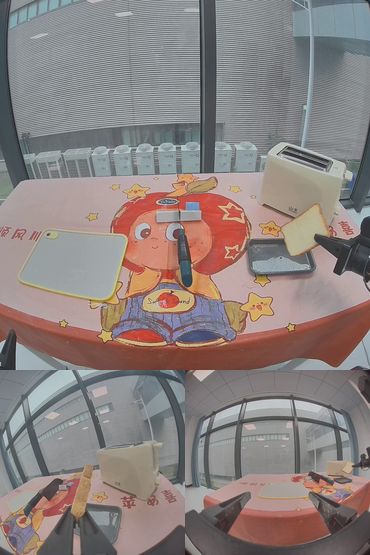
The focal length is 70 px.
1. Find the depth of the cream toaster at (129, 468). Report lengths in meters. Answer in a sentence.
The camera's distance to the cream toaster at (129, 468) comes out to 0.223 m.
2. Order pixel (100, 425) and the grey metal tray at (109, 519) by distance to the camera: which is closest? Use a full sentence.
In the comparison between pixel (100, 425) and the grey metal tray at (109, 519), the closer to the camera is the grey metal tray at (109, 519).
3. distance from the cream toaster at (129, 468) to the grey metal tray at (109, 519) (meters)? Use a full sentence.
The vector from the cream toaster at (129, 468) to the grey metal tray at (109, 519) has a length of 0.153 m.
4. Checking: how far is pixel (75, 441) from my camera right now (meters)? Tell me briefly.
The camera is separated from pixel (75, 441) by 1.312 m.
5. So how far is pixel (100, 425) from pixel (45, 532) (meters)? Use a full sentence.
The direct distance between pixel (100, 425) and pixel (45, 532) works out to 1.292 m.
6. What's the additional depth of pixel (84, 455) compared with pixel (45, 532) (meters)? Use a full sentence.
Taking pixel (45, 532) as the reference, pixel (84, 455) is farther away by 1.220 m.
